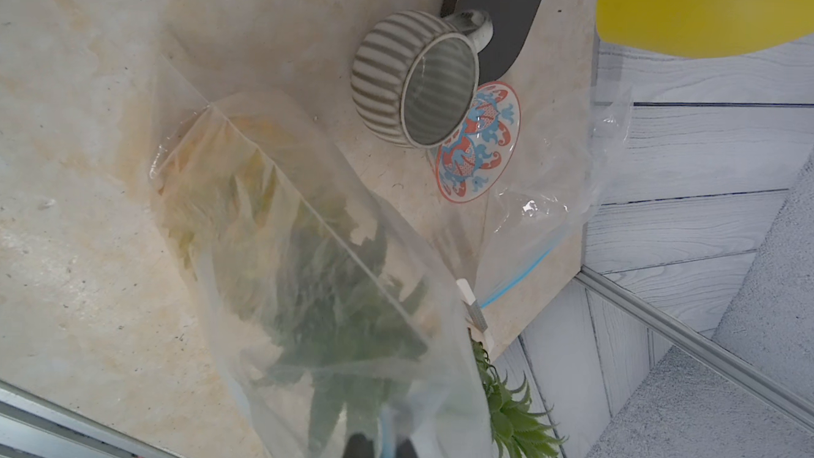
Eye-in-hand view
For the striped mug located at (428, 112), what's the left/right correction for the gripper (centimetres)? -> 5.3 centimetres to the right.
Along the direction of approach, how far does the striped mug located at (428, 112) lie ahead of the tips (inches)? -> 11.4 inches.
